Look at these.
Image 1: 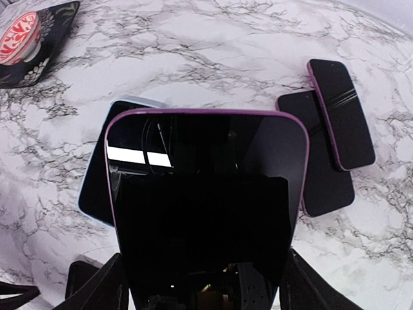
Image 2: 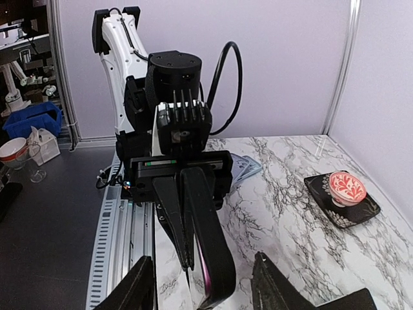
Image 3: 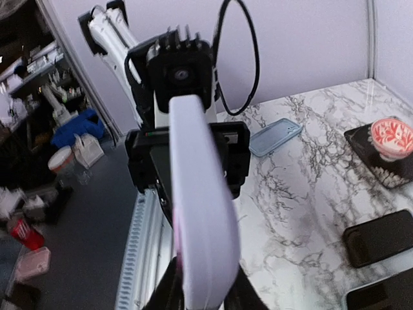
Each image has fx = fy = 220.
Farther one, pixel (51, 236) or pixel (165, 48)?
pixel (51, 236)
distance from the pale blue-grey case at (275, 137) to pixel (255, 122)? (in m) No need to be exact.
0.10 m
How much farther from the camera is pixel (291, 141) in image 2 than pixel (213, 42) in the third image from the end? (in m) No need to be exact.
0.51 m
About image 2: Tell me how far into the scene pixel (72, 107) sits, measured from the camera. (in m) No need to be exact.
0.67 m
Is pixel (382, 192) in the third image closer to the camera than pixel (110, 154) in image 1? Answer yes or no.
no
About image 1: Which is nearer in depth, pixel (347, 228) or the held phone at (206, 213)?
the held phone at (206, 213)
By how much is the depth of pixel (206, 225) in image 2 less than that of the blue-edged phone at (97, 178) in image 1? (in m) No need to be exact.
0.14 m
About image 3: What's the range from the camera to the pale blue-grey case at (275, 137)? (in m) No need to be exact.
0.55 m
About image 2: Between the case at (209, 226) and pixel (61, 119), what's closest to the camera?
the case at (209, 226)
